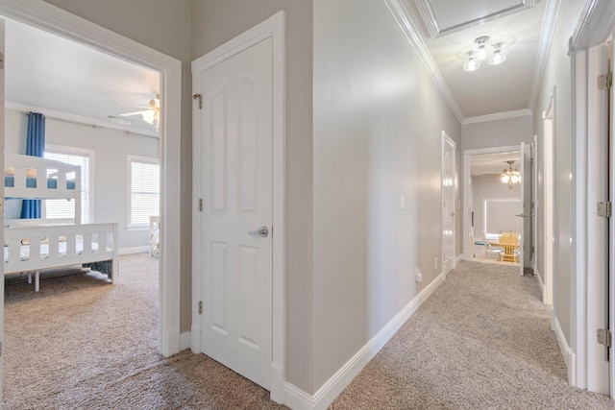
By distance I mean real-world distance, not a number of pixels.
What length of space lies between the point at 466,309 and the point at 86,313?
12.2 ft

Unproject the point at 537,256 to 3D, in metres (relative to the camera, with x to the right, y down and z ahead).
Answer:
(3.29, 0.74, 4.01)

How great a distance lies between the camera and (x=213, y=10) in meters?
1.88

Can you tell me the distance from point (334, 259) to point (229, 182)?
816mm

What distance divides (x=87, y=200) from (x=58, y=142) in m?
1.11

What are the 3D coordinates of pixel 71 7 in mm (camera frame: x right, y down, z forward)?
(-1255, -1053, 1490)

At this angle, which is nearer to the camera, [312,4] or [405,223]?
[312,4]

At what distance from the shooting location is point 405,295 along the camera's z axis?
2.53 m

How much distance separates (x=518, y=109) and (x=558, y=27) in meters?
2.84

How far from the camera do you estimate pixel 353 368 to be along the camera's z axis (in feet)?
5.57

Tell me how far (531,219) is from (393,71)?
13.5ft

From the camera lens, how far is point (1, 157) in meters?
1.30

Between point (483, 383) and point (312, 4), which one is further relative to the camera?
point (483, 383)

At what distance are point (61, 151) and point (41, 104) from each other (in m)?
0.86

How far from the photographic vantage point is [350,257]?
171 centimetres

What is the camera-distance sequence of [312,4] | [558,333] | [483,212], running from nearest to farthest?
[312,4] < [558,333] < [483,212]

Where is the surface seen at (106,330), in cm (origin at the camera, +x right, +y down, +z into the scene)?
(-168, 105, 234)

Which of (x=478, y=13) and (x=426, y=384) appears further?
(x=478, y=13)

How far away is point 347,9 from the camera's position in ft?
5.56

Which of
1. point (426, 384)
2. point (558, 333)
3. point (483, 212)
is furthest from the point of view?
point (483, 212)

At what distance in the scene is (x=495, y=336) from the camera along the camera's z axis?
223 centimetres

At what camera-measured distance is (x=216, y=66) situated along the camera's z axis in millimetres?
1854

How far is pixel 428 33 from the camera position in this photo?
8.67 ft
